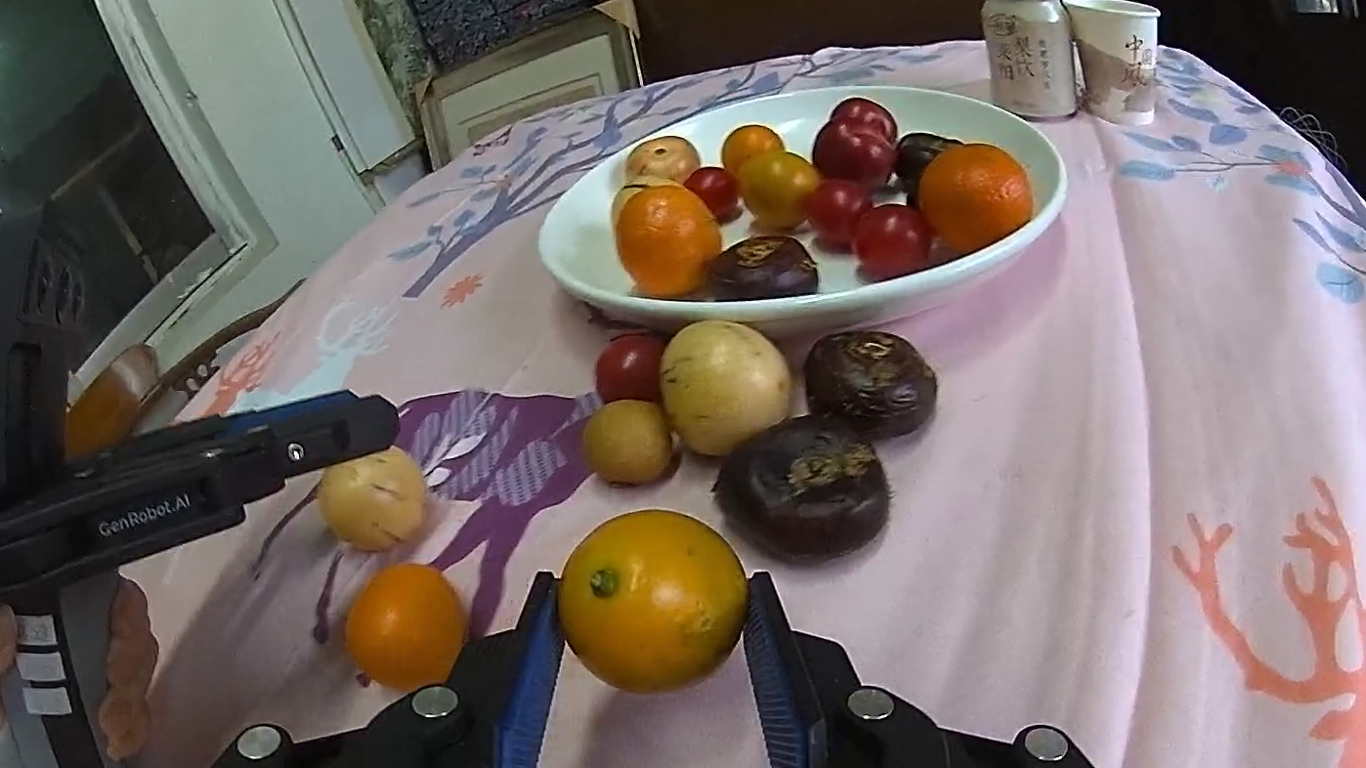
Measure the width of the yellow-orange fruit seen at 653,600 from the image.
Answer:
A gripper closing on the yellow-orange fruit seen at 653,600 needs an opening of about 3.6 cm.
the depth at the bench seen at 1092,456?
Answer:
The range from the camera to the bench seen at 1092,456 is 14.2 cm.
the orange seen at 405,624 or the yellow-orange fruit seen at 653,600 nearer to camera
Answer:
Between the orange seen at 405,624 and the yellow-orange fruit seen at 653,600, the one closer to the camera is the yellow-orange fruit.
